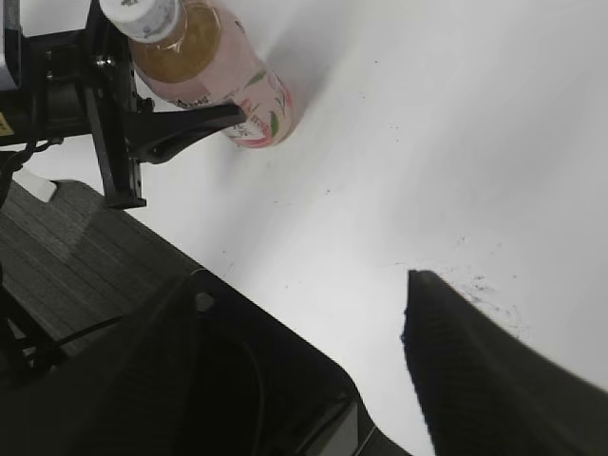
What would the camera-frame (x right, y down, z forward) coordinates of the bottle be, in metres, if you shifted the origin to the gripper's fingertips? -0.058, -0.107, 0.127
